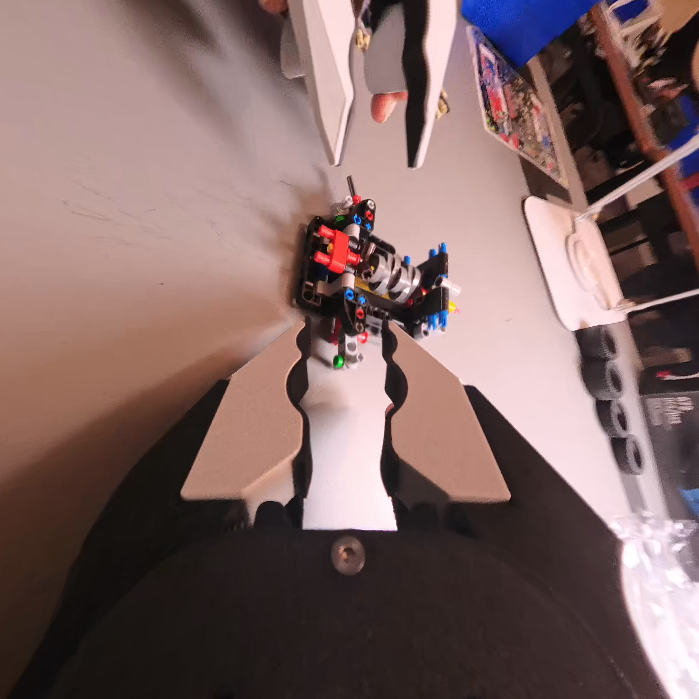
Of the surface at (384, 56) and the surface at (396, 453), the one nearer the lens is the surface at (396, 453).
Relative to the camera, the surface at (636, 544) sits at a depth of 29 centimetres.
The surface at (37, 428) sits 10 centimetres from the camera.
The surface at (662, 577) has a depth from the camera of 29 centimetres.
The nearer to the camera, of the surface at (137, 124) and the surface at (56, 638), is the surface at (56, 638).
